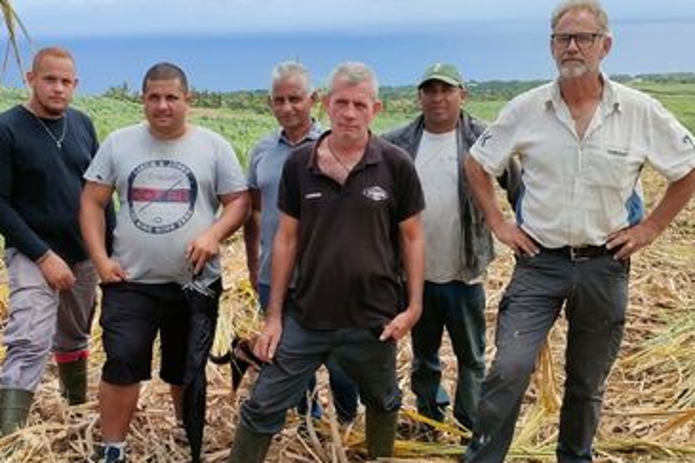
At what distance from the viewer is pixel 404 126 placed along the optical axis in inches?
150

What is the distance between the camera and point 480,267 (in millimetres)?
3683

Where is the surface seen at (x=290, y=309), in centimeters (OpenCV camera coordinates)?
(-20, 28, 328)

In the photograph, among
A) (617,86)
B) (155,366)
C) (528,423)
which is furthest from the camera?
(155,366)

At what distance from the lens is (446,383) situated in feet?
15.7

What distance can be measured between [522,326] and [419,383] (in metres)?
0.90

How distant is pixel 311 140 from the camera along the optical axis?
11.5ft

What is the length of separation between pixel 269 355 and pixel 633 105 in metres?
1.52

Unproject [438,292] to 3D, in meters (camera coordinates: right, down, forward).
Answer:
(0.37, 0.25, 3.75)

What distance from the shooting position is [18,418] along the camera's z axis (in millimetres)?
3600

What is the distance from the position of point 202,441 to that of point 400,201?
4.65 ft

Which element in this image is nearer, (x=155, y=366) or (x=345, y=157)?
(x=345, y=157)

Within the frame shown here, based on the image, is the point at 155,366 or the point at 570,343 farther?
the point at 155,366

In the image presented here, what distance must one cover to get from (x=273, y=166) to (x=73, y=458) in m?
1.41

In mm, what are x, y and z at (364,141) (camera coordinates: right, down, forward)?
(59, -310, 3162)

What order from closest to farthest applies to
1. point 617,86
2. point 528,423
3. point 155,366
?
point 617,86
point 528,423
point 155,366

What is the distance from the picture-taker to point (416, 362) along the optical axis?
3.99 m

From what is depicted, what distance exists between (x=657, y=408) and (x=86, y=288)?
274cm

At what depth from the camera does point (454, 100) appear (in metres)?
3.62

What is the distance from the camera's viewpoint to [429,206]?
12.0 ft

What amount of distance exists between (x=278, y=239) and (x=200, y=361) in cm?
64

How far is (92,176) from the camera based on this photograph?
342 centimetres

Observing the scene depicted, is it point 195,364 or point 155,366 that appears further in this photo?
point 155,366
